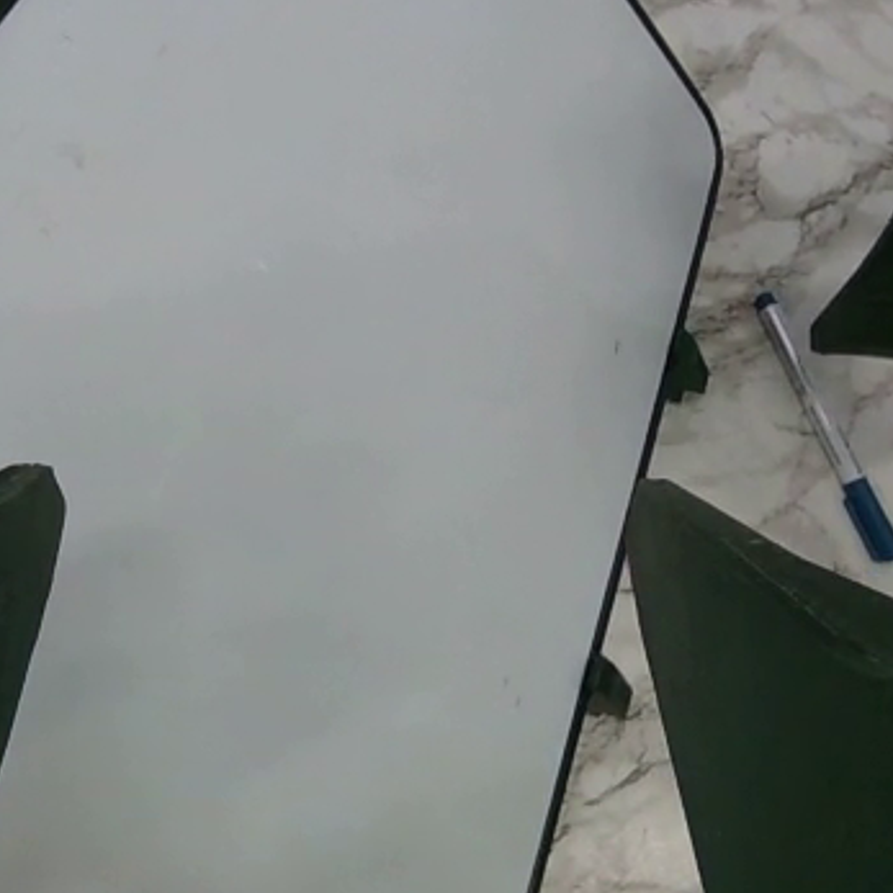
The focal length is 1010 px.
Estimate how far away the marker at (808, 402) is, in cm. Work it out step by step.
Real span ≈ 13.7 cm
Edge pixels: (757, 302), (891, 560)
Apparent span = √((891 - 757)² + (560 - 302)²) = 291 px
Depth = focal length · real span / apparent span = 1010 · 13.7 / 291 = 47.5 cm
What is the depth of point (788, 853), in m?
0.091
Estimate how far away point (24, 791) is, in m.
0.226
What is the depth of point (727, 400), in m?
0.479
